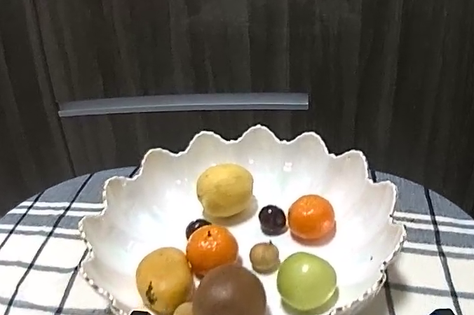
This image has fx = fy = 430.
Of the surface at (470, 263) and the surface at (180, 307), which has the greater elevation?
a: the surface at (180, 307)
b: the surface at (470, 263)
a
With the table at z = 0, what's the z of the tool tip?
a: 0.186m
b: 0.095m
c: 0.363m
a
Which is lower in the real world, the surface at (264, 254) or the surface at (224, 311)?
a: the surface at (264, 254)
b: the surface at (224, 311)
a
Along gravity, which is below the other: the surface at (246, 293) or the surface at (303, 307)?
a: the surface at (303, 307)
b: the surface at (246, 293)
a
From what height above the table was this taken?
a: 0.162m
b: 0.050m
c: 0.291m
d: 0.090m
c
